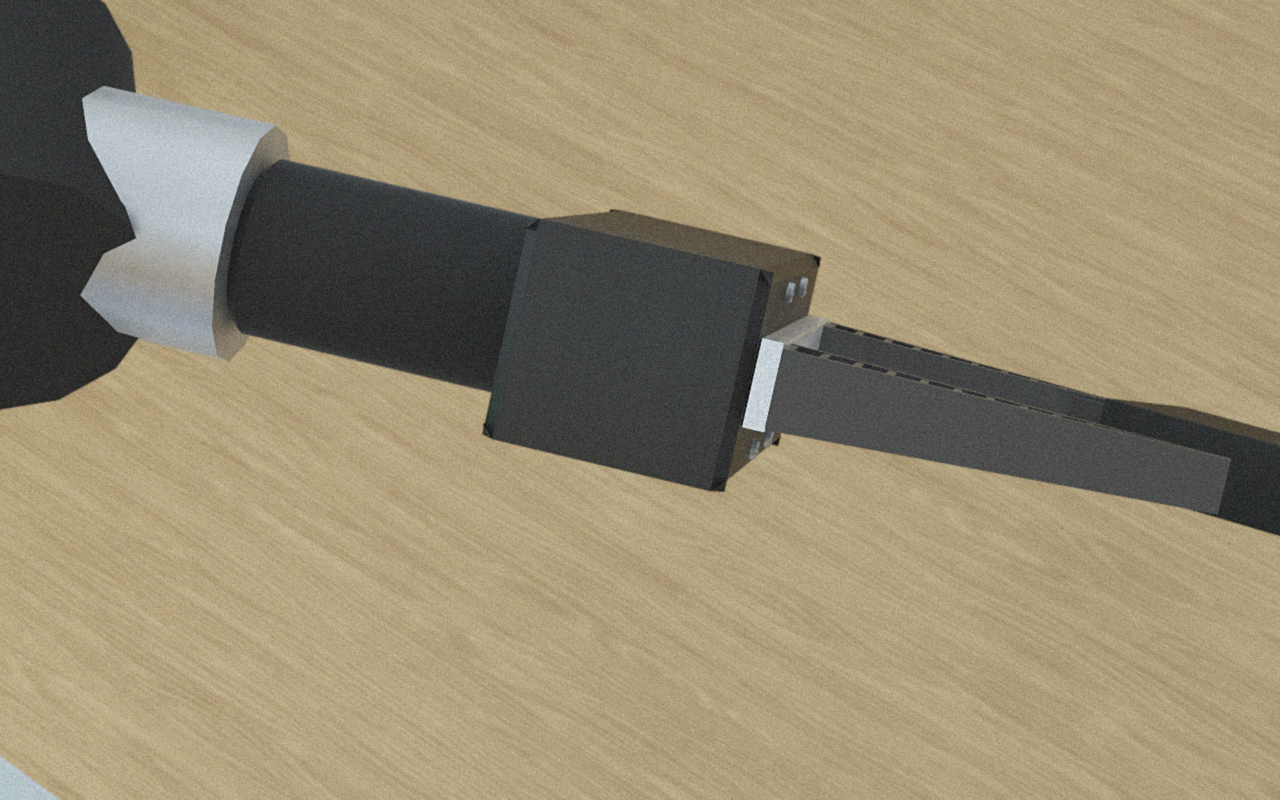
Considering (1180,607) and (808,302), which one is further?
(1180,607)

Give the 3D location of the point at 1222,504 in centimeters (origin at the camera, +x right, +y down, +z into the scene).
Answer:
(13.8, 2.5, 79.7)

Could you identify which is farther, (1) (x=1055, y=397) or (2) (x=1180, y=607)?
(2) (x=1180, y=607)

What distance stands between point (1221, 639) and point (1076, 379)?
25.0cm

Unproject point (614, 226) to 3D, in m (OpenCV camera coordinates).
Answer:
(-0.006, -0.041, 0.800)

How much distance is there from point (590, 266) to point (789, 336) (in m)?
0.055

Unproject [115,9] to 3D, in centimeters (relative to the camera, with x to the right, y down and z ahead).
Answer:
(-41.8, -31.1, 268.0)

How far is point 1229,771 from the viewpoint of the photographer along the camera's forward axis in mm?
2095

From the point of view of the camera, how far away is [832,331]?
86.3 cm

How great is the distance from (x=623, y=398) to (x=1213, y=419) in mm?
158

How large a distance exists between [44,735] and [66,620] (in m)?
0.097

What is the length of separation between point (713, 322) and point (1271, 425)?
5.234 ft

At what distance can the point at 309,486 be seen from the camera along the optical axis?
2305 millimetres

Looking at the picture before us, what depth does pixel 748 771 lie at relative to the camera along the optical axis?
6.936 feet

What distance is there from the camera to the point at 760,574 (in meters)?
2.228

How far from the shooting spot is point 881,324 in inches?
93.97

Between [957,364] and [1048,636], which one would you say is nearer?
[957,364]

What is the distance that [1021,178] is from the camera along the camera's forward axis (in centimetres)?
248.6

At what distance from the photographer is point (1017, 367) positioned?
2.350 meters

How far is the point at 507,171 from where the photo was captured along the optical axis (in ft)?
8.271

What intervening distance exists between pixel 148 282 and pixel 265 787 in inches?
52.85
